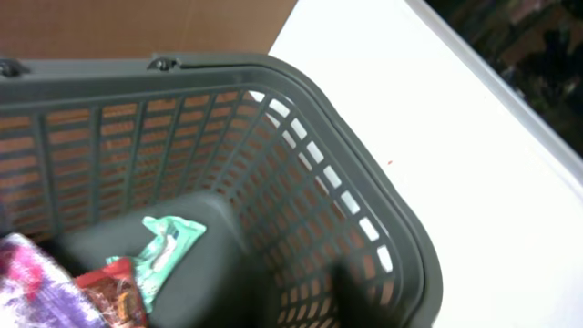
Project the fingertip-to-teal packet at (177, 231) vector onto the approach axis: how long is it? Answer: 253 mm
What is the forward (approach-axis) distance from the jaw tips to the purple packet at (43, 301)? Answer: 113 mm
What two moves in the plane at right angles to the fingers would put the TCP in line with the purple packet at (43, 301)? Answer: Left 228 mm, then down 157 mm
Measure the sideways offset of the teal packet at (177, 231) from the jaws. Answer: Left 162 mm
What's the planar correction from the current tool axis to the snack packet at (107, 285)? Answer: Left 198 mm, then down 180 mm
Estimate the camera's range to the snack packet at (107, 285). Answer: 311 mm
